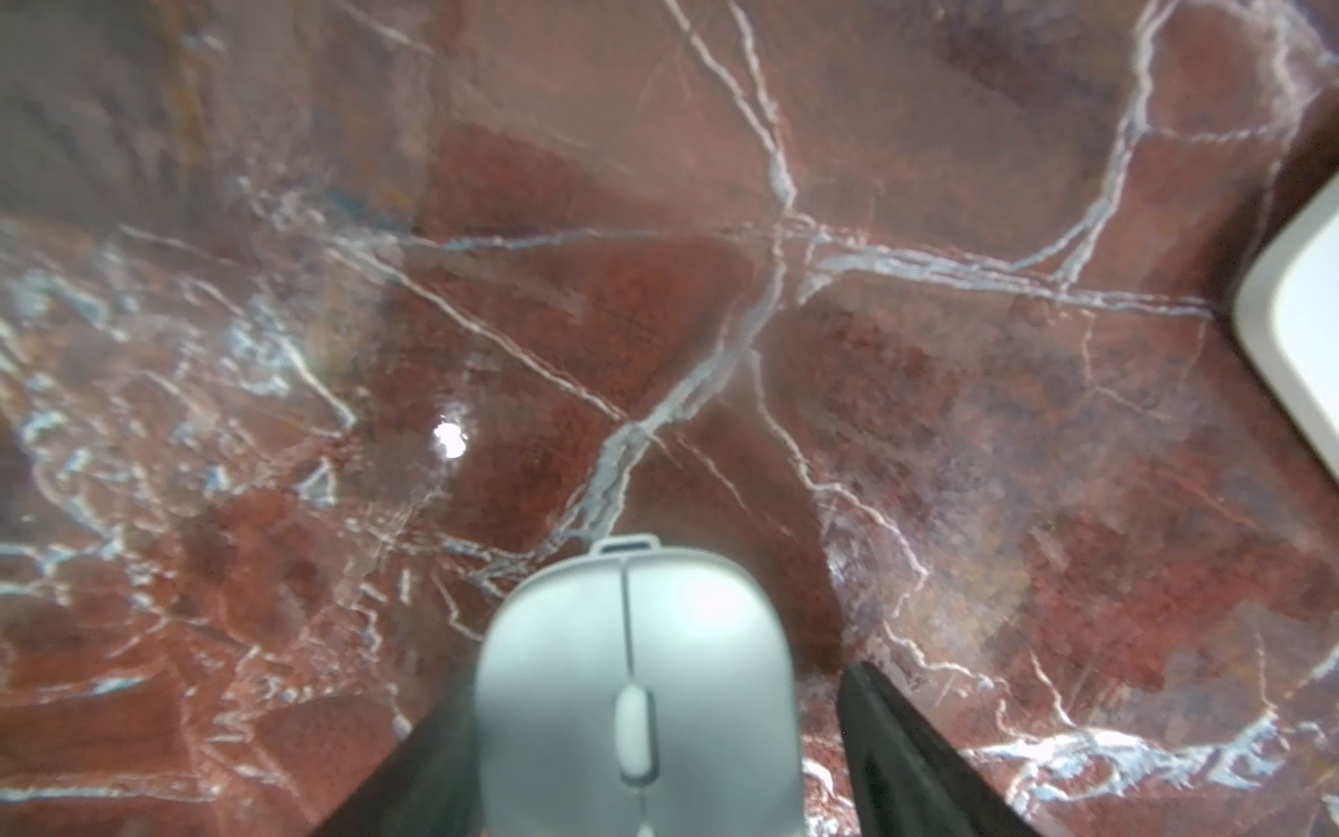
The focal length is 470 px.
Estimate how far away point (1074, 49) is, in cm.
7.2
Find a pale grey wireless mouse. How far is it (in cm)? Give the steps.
Pixel: (639, 629)
Edge pixels: (474, 685), (793, 685)
Size in pixels = 793 - 474 = 319 px
True size ≈ 5.2 cm
Depth = focal length × true size / size in pixels = 470 × 5.2 / 319 = 7.7 cm
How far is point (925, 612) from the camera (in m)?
0.098
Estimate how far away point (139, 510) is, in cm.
8.3
